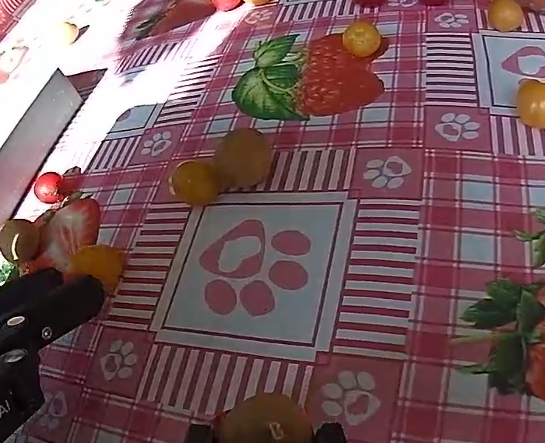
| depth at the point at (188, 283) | 194 mm |
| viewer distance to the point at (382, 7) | 274 mm |
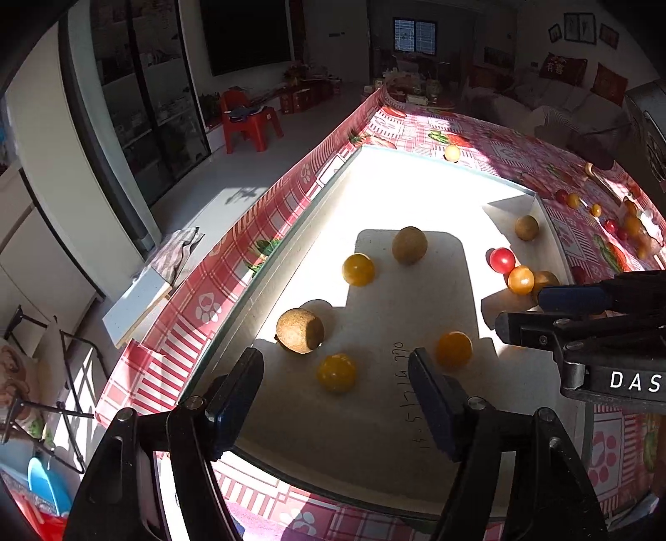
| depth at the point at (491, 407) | 66 mm |
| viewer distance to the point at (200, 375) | 103 mm |
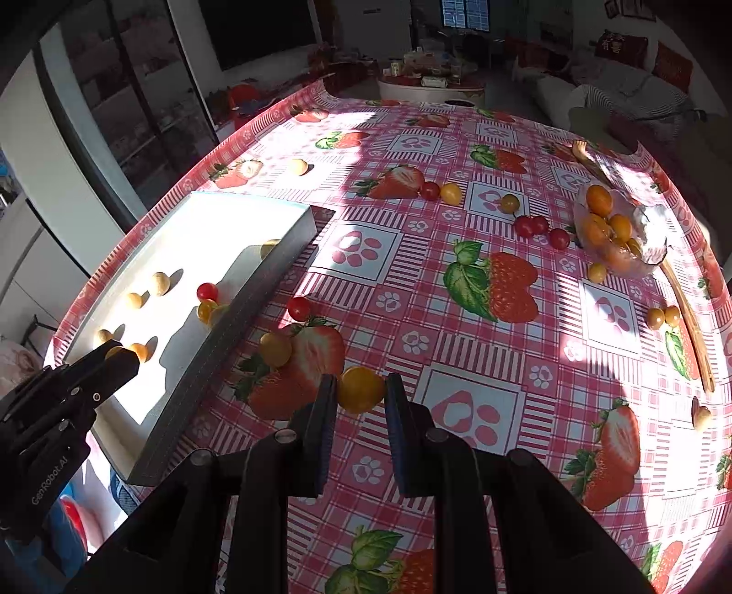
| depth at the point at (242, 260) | 262 mm |
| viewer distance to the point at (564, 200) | 266 mm |
